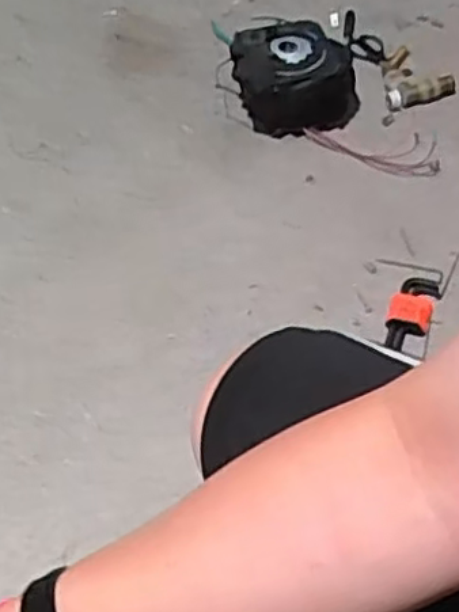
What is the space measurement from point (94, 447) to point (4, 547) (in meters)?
0.153

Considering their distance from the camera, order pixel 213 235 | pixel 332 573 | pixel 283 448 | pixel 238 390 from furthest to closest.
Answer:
pixel 213 235, pixel 238 390, pixel 283 448, pixel 332 573

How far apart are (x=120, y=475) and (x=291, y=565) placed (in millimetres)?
632

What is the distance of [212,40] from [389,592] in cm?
120.6

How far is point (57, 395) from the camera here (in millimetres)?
1062

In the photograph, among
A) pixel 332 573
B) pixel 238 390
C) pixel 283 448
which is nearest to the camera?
pixel 332 573

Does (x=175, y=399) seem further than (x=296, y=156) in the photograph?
No

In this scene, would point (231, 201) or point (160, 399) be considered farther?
point (231, 201)

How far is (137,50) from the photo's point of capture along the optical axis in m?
1.397

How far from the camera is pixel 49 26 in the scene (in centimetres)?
143.0

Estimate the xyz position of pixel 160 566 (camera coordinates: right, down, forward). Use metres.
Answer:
(-0.033, 0.127, 0.406)

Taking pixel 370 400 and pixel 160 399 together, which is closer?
pixel 370 400

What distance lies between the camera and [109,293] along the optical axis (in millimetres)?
1140

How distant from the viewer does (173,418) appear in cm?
102.2

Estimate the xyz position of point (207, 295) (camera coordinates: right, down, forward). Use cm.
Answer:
(-3.0, -1.5, 112.4)

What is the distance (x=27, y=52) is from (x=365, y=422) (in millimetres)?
1189

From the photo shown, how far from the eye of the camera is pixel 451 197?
1203mm

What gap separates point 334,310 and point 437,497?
2.466 feet

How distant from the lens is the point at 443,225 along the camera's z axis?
46.12 inches

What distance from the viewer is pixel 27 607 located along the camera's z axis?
0.434 metres

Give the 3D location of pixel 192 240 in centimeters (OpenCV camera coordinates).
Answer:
(-5.2, -9.2, 118.5)

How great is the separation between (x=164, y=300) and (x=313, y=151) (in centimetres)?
35.2

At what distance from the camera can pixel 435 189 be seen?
1.218m
